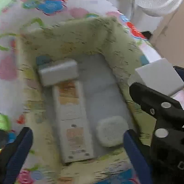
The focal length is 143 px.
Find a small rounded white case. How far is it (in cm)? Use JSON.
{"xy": [111, 131], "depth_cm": 20.3}
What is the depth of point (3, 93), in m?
0.244
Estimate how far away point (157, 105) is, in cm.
9.2
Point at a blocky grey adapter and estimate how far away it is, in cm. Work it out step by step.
Pixel: (57, 72)
Endpoints: (40, 77), (78, 67)
Span in the image = √((78 - 40)² + (77 - 67)²) = 39 px
Physical span ≈ 5.9 cm
Distance from the camera = focal length × physical span / span in the image = 143 × 5.9 / 39 = 21.6 cm
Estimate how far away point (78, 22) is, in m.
0.189
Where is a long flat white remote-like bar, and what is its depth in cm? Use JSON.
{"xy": [73, 126], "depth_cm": 20.0}
